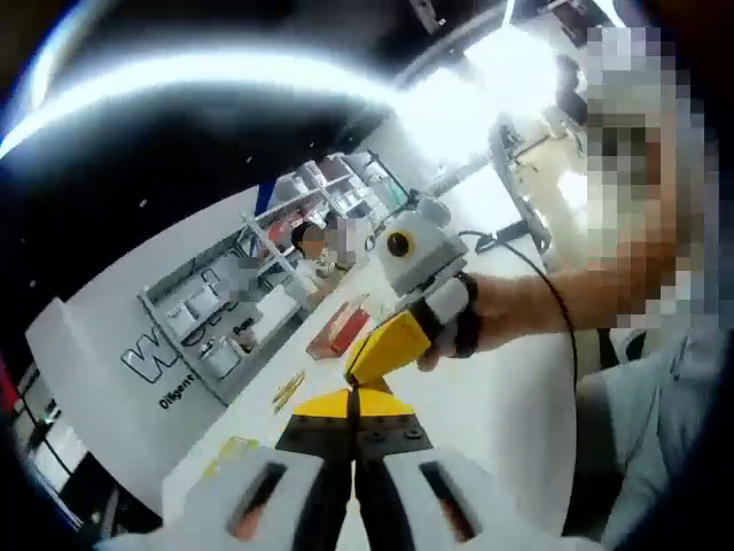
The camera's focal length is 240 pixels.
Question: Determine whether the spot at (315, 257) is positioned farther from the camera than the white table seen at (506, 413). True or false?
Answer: True

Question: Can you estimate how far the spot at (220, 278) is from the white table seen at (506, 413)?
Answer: About 10.1 feet

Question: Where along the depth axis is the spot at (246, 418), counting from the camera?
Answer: About 2.2 feet

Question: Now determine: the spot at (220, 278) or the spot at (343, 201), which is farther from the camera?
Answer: The spot at (343, 201)

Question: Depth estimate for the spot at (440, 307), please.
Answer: About 0.5 feet

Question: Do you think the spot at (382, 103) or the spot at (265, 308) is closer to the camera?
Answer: The spot at (265, 308)

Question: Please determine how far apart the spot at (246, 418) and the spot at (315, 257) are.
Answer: About 3.8 feet

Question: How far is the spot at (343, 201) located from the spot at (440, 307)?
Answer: About 13.6 feet

